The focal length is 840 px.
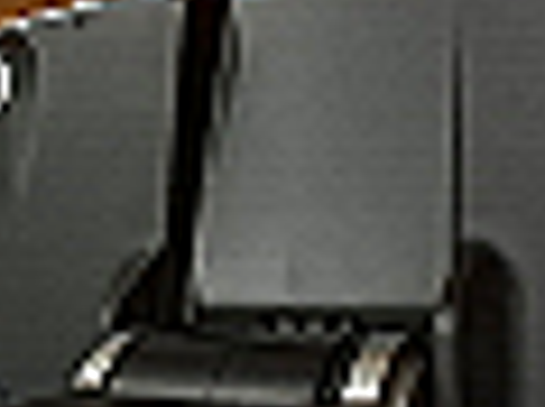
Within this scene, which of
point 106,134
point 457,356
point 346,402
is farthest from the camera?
point 106,134

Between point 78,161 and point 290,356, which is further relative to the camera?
point 78,161

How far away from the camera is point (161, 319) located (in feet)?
1.747

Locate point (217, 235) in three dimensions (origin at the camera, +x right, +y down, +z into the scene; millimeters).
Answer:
(-36, 21, 543)

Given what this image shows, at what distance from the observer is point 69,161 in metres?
0.583

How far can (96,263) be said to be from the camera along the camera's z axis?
557 millimetres

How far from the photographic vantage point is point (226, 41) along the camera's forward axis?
1.847 feet

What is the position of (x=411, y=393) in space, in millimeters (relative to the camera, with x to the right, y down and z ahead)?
(61, 83, 366)

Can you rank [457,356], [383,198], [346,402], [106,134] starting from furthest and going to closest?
[106,134] > [383,198] > [457,356] > [346,402]

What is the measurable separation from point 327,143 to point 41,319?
0.230m

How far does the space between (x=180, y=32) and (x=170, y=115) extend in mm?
58

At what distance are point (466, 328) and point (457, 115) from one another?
0.125 meters

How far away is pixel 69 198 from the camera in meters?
0.578

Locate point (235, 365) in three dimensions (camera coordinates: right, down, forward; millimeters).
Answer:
(-16, 73, 377)

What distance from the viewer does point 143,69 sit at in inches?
22.37

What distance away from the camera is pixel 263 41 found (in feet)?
1.816

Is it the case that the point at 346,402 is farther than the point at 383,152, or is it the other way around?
the point at 383,152

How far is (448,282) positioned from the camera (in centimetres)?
43.4

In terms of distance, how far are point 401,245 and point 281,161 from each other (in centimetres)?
10.3

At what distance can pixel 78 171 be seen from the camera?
57.8cm

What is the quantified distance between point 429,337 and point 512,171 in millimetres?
97

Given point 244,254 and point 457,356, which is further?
point 244,254

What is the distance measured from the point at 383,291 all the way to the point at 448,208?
0.195 feet
